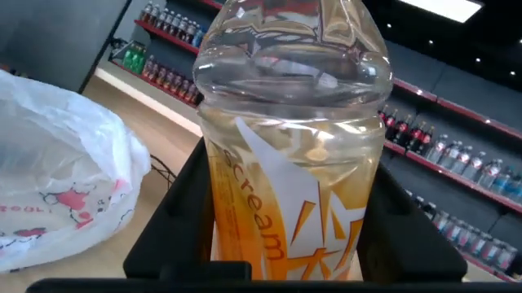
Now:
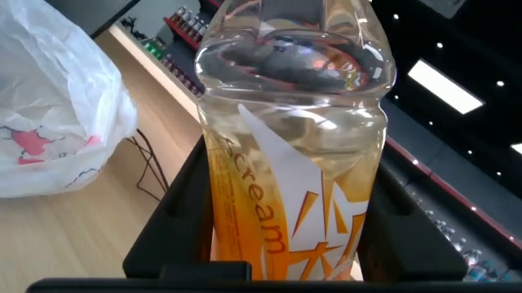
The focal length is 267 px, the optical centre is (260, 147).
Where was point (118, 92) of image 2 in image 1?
[125, 136]
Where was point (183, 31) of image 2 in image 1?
[157, 27]
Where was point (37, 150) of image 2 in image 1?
[80, 204]
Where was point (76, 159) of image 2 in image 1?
[115, 208]
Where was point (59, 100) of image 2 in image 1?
[78, 154]
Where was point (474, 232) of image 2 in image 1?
[490, 143]
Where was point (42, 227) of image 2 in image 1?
[109, 265]
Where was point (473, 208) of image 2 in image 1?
[485, 121]
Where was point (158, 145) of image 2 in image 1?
[172, 160]
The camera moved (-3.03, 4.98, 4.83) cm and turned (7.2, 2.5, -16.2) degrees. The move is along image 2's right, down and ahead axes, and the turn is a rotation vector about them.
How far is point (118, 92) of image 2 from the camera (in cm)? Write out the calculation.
Match in image 1: (125, 136)
Lens distortion: small
Corrected for the turn = (125, 136) rotated by (-7.2, -2.5, 16.2) degrees = (115, 130)
Parallax in y = 130 - 92 = 38 px
Pixels from centre = 130 - 147 = -17 px
Depth = (focal length * move down - pixels from centre * move ahead) / parallax = (267 * 4.98 - (-17) * 4.83) / 38 = (1329.66 - (-82.11)) / 38 = 1411.77 / 38 = 37.2 cm
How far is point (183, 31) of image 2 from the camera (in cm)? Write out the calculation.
Match in image 1: (157, 27)
Lens distortion: small
Corrected for the turn = (157, 27) rotated by (-7.2, -2.5, 16.2) degrees = (181, 39)
Parallax in y = 39 - 31 = 8 px, too small to triangulate
Estimated depth: about 205.7 cm
